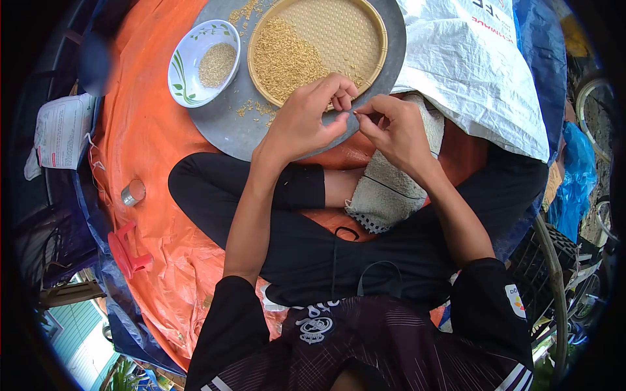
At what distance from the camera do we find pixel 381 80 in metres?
0.289

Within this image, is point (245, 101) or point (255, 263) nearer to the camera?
point (255, 263)

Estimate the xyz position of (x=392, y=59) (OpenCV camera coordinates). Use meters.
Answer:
(0.121, -0.214, 0.266)

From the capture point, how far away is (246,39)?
1.088 feet

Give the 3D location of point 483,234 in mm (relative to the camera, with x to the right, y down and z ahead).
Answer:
(266, 75, 240)

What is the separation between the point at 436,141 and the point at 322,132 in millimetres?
225

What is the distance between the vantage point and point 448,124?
1.220 ft

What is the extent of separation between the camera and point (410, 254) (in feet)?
1.193

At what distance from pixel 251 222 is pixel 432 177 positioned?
0.259 meters

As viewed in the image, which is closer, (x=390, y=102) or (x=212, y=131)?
(x=390, y=102)

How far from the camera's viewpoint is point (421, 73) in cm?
29.5

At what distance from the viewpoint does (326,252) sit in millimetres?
366

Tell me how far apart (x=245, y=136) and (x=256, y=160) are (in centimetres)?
17.5

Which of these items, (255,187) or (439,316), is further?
(439,316)

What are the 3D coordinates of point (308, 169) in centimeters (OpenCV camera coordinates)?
(-2.2, -3.6, 38.2)

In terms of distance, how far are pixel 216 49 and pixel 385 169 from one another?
459 mm

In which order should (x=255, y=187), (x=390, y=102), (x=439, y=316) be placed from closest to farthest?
(x=390, y=102)
(x=255, y=187)
(x=439, y=316)

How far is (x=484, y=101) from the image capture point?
0.751 feet

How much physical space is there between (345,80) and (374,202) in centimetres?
23.4

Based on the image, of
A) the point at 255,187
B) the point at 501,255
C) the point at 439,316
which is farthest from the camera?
the point at 439,316

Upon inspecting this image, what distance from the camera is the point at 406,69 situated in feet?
1.010

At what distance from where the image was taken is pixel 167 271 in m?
0.566

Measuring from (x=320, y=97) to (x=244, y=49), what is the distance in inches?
11.61
